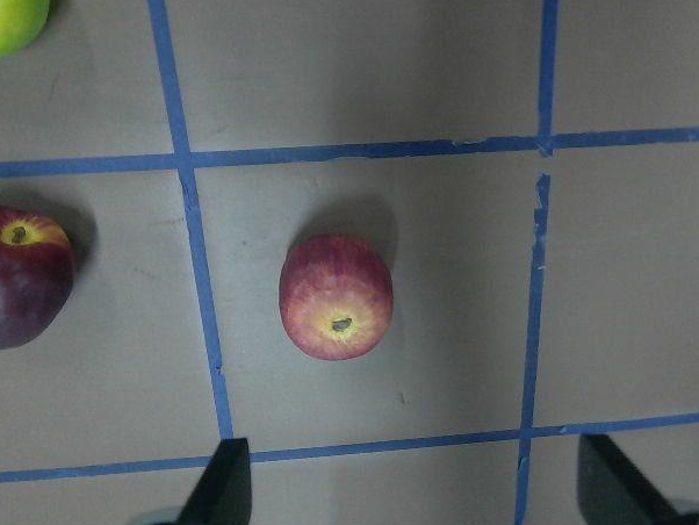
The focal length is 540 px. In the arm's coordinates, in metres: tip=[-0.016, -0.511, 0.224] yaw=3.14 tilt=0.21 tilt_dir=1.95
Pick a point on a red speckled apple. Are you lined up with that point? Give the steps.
Red speckled apple: at (336, 297)
Spot straight below the gripper: (366, 258)
Offset right in the image ~ -0.020 m
Offset up in the image ~ -0.016 m
Image right, in the arm's axes = (cos(yaw), sin(yaw)) = (cos(3.14), sin(3.14)) = (-1.000, 0.002)
Image up, in the arm's axes = (-sin(yaw), cos(yaw)) = (-0.002, -1.000)
Move = offset right * image right + offset up * image up = -0.020 * (-1.000, 0.002) + (-0.016) * (-0.002, -1.000) = (0.020, 0.016) m
Goal = tip + move = (-0.016, -0.511) + (0.020, 0.016) = (0.004, -0.495) m
Length of the move = sqrt(0.020**2 + 0.016**2) = 0.026 m
Lined up (within 0.02 m)? 0.026 >= 0.02, so no
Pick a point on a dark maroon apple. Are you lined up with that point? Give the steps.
Dark maroon apple: at (34, 257)
Spot straight below the gripper: (366, 258)
Offset right in the image ~ -0.193 m
Offset up in the image ~ 0.014 m
Image right, in the arm's axes = (cos(yaw), sin(yaw)) = (cos(3.14), sin(3.14)) = (-1.000, 0.002)
Image up, in the arm's axes = (-sin(yaw), cos(yaw)) = (-0.002, -1.000)
Move = offset right * image right + offset up * image up = -0.193 * (-1.000, 0.002) + 0.014 * (-0.002, -1.000) = (0.193, -0.014) m
Goal = tip + move = (-0.016, -0.511) + (0.193, -0.014) = (0.177, -0.525) m
Length of the move = sqrt(0.193**2 + (-0.014)**2) = 0.194 m
Lined up (within 0.02 m)? 0.194 >= 0.02, so no
